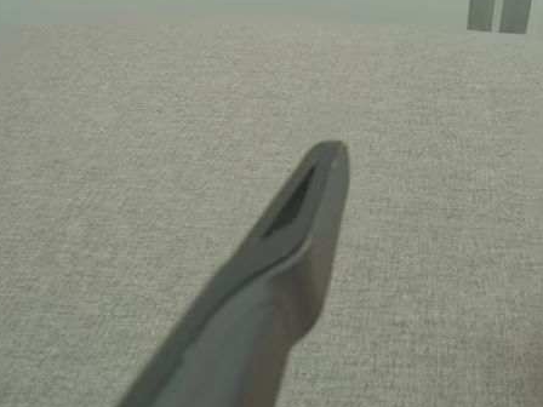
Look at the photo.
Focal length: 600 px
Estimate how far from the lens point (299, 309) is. Around 8.9 centimetres
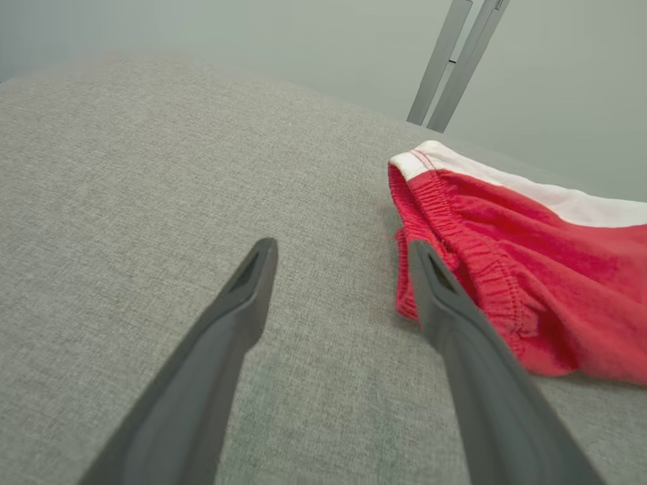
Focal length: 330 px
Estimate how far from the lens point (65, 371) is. Around 13.4 centimetres
